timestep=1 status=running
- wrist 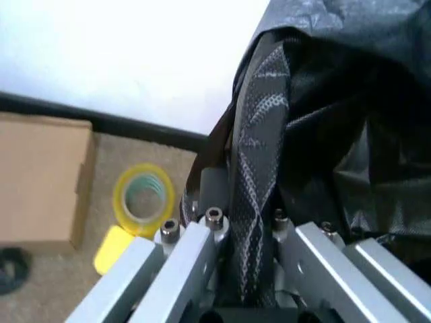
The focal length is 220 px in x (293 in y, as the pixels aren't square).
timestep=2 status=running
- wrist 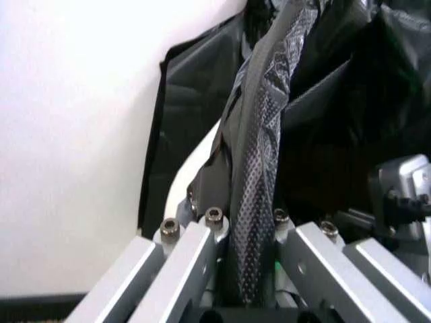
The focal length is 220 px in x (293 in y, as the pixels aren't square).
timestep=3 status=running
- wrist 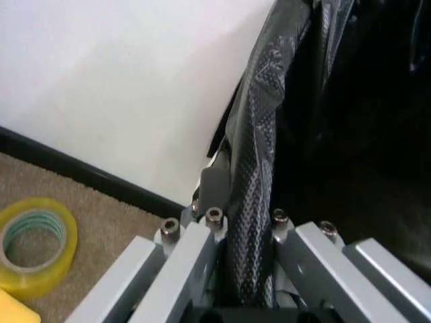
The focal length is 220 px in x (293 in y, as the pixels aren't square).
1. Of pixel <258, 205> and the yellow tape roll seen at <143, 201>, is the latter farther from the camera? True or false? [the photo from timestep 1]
true
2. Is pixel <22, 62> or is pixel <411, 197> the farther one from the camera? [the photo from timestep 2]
pixel <22, 62>
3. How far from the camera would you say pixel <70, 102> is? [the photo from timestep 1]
47.5 cm
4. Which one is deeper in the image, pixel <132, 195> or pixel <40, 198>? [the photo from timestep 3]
pixel <132, 195>
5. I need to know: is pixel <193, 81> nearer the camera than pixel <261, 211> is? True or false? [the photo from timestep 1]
false
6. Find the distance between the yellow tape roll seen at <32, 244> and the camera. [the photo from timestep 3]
37.4 cm
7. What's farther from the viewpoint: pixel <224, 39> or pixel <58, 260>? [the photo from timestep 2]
pixel <58, 260>
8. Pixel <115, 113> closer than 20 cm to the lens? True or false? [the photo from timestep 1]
false
